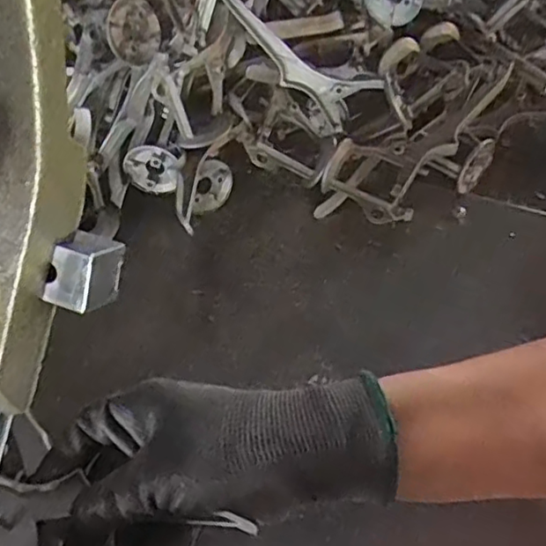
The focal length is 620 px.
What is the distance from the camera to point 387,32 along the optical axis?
51.4cm

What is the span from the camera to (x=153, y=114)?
0.46 meters

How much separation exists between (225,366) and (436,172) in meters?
0.22

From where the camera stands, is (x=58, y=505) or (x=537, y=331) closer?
(x=58, y=505)

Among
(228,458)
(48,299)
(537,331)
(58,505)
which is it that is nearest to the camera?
(48,299)

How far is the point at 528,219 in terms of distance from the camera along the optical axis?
0.47 meters

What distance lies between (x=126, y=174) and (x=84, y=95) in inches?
2.52

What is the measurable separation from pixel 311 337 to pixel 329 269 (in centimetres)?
6.0

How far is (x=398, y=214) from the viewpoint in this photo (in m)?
0.44

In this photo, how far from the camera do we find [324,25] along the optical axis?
1.617ft

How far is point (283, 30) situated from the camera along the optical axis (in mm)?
466

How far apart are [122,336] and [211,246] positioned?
0.312 ft

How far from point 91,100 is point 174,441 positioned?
282mm

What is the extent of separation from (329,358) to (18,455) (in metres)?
0.20

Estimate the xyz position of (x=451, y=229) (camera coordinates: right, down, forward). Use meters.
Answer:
(0.133, -0.033, 0.460)

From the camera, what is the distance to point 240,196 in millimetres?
485

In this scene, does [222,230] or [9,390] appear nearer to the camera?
[9,390]

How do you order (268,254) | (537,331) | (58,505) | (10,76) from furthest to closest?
(268,254), (537,331), (58,505), (10,76)

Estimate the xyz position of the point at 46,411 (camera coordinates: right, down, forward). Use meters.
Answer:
(-0.144, 0.088, 0.392)

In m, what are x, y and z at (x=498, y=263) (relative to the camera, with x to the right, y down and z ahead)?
(0.162, -0.007, 0.445)

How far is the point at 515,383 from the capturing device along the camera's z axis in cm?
28.6

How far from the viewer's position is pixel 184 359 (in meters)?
0.40

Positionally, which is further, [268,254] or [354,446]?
[268,254]
